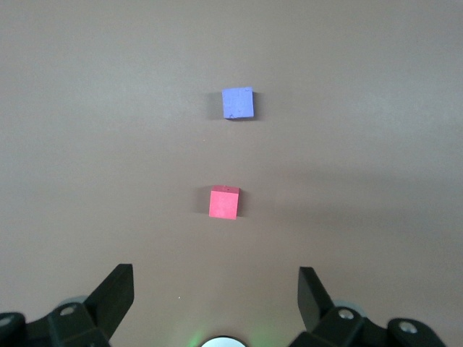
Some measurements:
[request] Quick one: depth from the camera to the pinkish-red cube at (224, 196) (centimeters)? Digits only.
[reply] 60.9
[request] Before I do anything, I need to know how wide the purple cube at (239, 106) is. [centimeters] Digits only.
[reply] 6.1
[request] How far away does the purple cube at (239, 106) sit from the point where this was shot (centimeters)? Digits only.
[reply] 57.5
